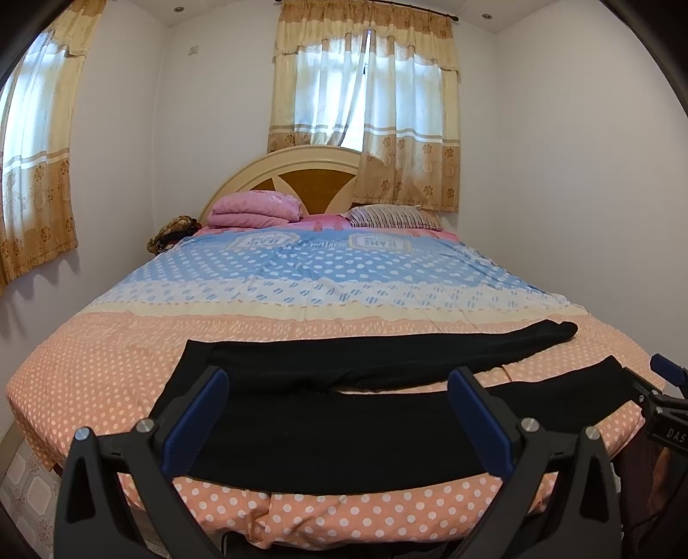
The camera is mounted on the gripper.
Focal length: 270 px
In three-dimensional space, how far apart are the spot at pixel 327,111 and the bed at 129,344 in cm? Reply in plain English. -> Going straight from the spot at pixel 327,111 to the bed at 129,344 covers 191.4 centimetres.
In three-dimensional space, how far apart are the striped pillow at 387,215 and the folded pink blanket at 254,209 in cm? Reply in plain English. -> Going straight from the striped pillow at 387,215 to the folded pink blanket at 254,209 covers 83.5 centimetres.
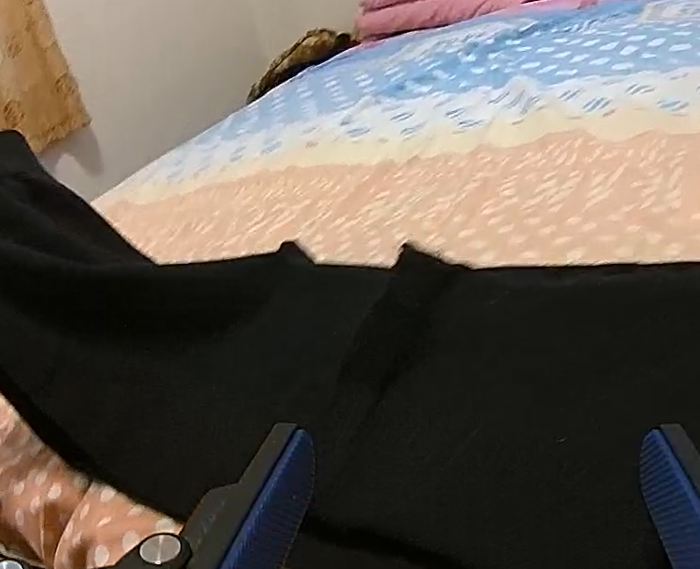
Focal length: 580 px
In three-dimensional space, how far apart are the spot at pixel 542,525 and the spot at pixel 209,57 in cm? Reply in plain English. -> Going straight from the spot at pixel 542,525 to the spot at pixel 209,57 covers 231.4 centimetres.
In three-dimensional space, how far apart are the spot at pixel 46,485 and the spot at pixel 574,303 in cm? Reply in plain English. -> Going straight from the spot at pixel 46,485 to the spot at pixel 574,303 covers 29.8 centimetres.
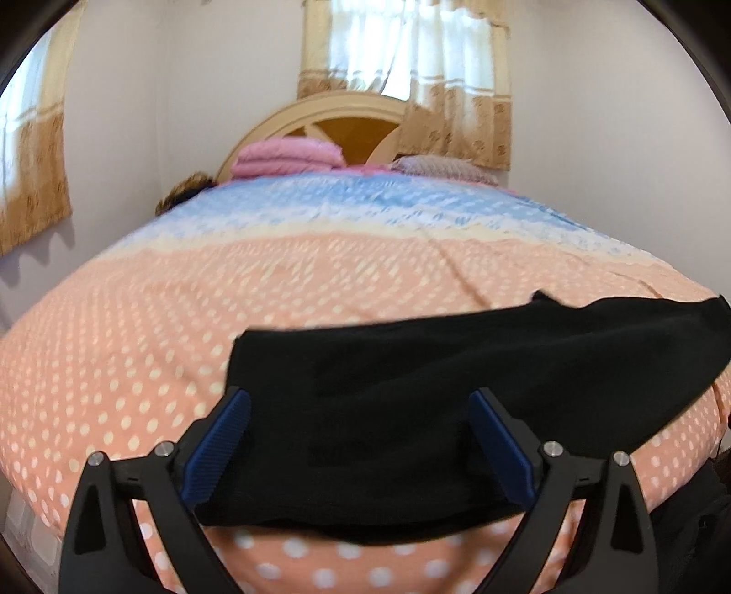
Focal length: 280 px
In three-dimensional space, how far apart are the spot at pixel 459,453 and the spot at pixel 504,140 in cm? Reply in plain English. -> Going straight from the spot at pixel 459,453 to the spot at pixel 504,140 covers 219.5 centimetres.
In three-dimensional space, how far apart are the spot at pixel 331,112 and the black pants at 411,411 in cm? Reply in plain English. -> Going straight from the spot at pixel 331,112 to the black pants at 411,411 covers 185.6 centimetres.
